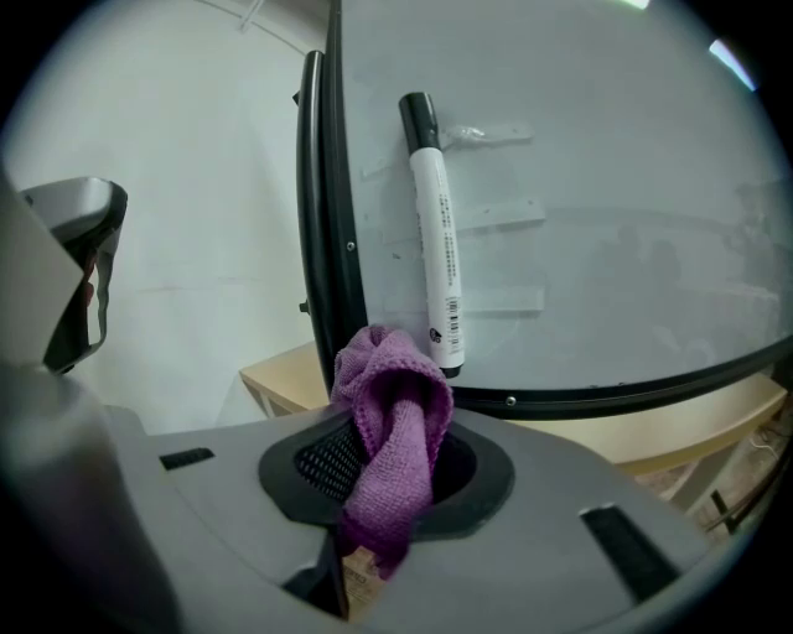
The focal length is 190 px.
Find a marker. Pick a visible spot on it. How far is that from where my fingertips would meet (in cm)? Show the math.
Where the fingertips would meet: at (381, 398), depth ≈ 10.7 cm
Marker: at (434, 201), depth ≈ 7.4 cm
Forward = object depth - fingertip depth = 7.4 - 10.7 = -3.3 cm
Right of the fingertips ≈ 2.5 cm
Down from the fingertips ≈ -10.1 cm
Straight-line distance = sqrt(forward^2 + right^2 + down^2) = sqrt((-3.3)^2 + 2.5^2 + (-10.1)^2) = 10.9 cm
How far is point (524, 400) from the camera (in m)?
0.093
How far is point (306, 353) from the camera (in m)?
0.471
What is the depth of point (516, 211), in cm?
6.7
